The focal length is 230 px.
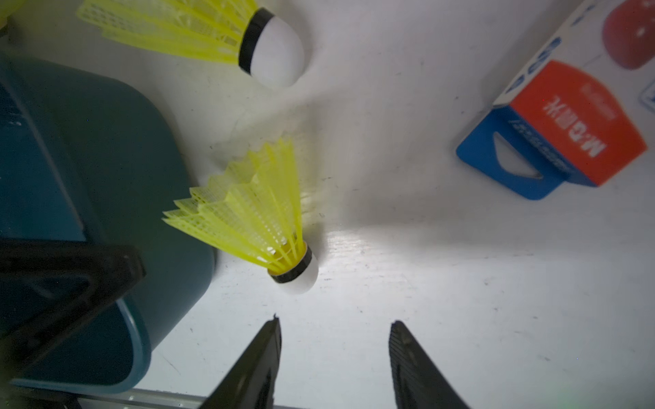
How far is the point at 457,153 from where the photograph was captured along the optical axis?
0.11 metres

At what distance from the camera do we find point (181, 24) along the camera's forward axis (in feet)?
0.30

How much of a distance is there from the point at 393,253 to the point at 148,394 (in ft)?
0.96

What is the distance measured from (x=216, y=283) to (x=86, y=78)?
0.13 metres

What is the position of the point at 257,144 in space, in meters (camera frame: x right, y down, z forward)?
(-0.040, -0.031, 0.129)

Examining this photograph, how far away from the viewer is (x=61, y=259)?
0.08m

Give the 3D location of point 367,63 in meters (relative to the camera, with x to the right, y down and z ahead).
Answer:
(0.019, -0.061, 0.107)

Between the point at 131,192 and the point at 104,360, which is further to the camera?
the point at 104,360

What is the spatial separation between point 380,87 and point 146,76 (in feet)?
0.43

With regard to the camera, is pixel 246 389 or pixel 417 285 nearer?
pixel 246 389

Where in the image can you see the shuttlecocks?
[255,220]

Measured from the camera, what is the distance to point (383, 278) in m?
0.14

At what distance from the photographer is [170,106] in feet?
0.44

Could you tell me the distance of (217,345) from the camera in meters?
0.19

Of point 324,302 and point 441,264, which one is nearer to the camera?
point 441,264

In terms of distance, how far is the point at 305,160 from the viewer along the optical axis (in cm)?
12.7

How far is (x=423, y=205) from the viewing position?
0.12 meters

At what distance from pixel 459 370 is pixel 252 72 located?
0.642 ft
